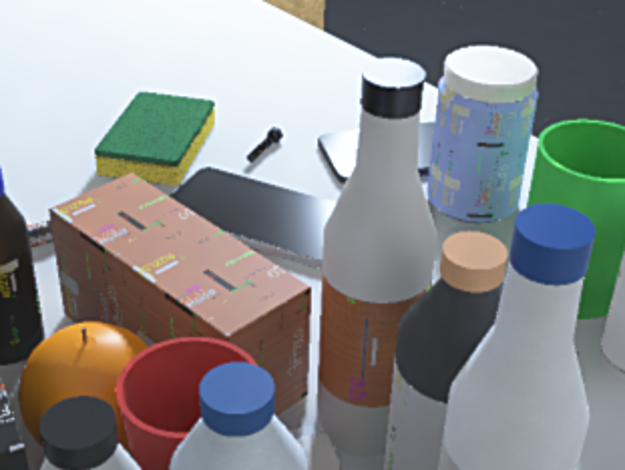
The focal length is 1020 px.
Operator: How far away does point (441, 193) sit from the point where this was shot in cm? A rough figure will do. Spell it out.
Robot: seventy-eight centimetres
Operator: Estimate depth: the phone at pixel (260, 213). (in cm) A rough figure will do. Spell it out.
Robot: seventy-eight centimetres
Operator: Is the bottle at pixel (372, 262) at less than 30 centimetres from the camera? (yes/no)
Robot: no
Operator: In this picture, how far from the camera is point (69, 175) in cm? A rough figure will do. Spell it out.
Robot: eighty-three centimetres
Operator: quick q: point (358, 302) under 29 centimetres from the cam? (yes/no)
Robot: no
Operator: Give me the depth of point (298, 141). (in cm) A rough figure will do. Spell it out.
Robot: eighty-nine centimetres
